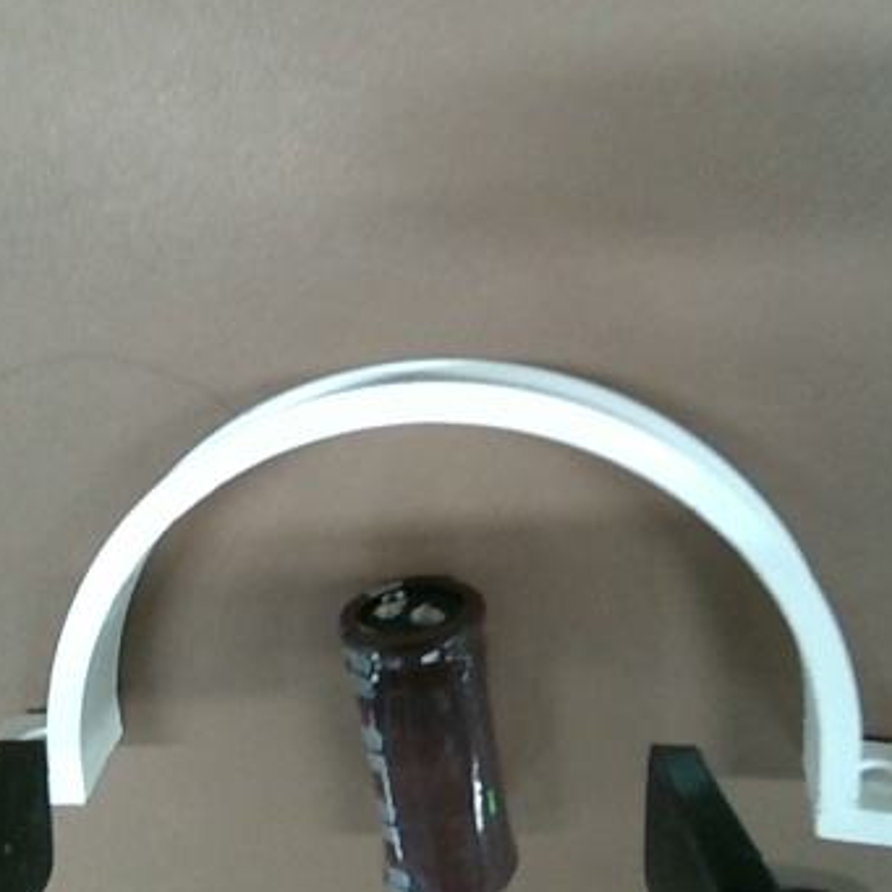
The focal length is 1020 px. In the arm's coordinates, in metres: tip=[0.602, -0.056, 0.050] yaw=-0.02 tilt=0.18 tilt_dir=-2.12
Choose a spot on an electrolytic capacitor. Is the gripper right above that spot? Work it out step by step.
Electrolytic capacitor: at (425, 744)
Going straight down, the gripper lands at: (371, 702)
Gap right in the image: about 0.010 m
Gap up in the image: about -0.008 m
Image right, in the arm's axes = (cos(yaw), sin(yaw)) = (cos(-0.02), sin(-0.02)) = (1.000, -0.020)
Image up, in the arm's axes = (-sin(yaw), cos(yaw)) = (0.020, 1.000)
Move = gap right * image right + gap up * image up = 0.010 * (1.000, -0.020) + (-0.008) * (0.020, 1.000) = (0.010, -0.008) m
Target = tip + move = (0.602, -0.056) + (0.010, -0.008) = (0.612, -0.064) m
Length of the move = sqrt(0.010^2 + (-0.008)^2) = 0.013 m
Lined up (within 0.02 m)? 0.013 < 0.02, so yes
